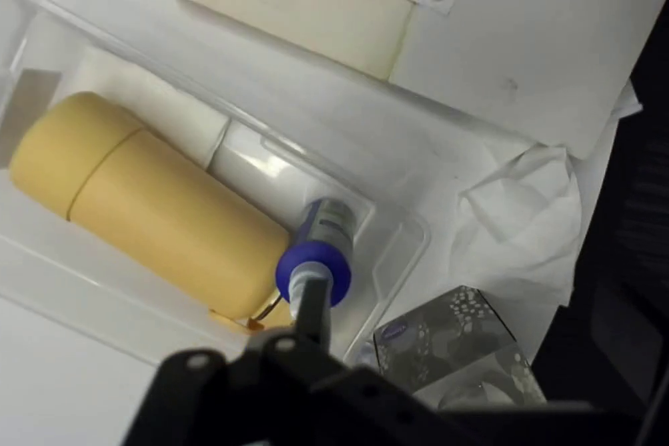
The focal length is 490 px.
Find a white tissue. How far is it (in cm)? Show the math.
Position in the image: (513, 252)
Edge pixels: (456, 214), (580, 228)
Size in the image = sqrt((580 - 456)**2 + (228 - 214)**2) = 125 px
Actual size ~ 11.1 cm
Distance from the camera = focal length * actual size / size in the image = 490 * 11.1 / 125 = 43.5 cm
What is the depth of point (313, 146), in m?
0.444
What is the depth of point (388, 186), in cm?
46.0
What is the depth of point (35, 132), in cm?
36.3
